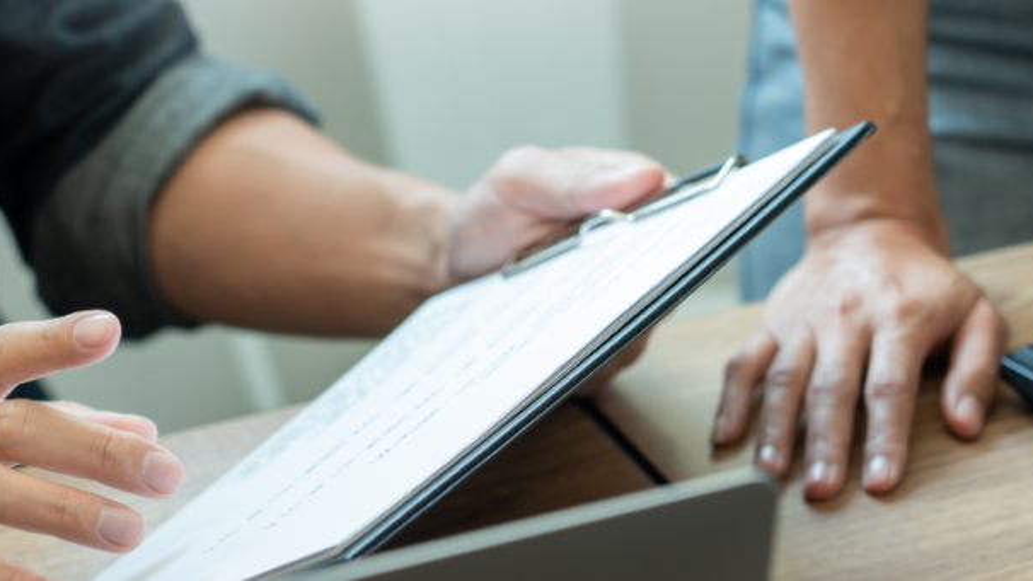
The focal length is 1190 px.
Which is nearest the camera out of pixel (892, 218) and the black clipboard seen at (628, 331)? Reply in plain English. Depth-wise, of pixel (892, 218) and the black clipboard seen at (628, 331), the nearer is the black clipboard seen at (628, 331).
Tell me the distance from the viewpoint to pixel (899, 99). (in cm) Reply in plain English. Measured from the camera, pixel (899, 99) is 74.9 cm away.
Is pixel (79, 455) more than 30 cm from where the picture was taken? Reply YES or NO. YES
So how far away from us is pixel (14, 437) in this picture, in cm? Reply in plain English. In this image, the depth of pixel (14, 437) is roughly 47.1 cm.
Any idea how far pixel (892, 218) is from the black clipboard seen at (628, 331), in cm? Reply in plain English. From pixel (892, 218) to the black clipboard seen at (628, 331) it is 36.4 cm.
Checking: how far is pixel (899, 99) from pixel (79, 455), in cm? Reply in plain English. Taking depth into account, pixel (899, 99) and pixel (79, 455) are 54.7 cm apart.
